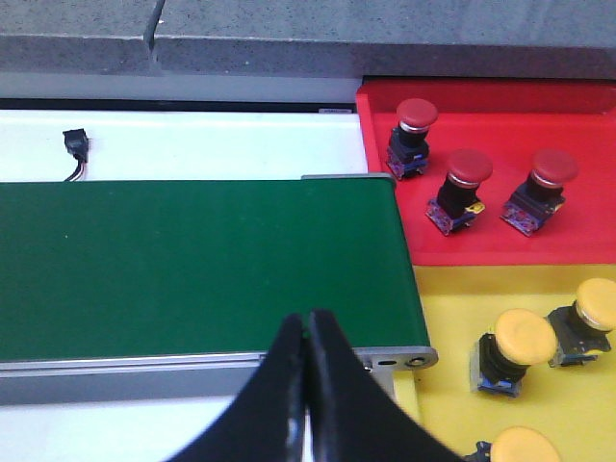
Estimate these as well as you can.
how much do we shift the wrist sideways to center the fingers on the yellow tray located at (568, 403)
Options: left 7 in | right 7 in
right 7 in
How far does the TCP still need to travel forward to reach the level of the yellow tray?
Options: 7 in | 11 in | 18 in | 4 in
7 in
To aim at the yellow tray, must I shift up or down in what my camera sees?
Options: up | down
down
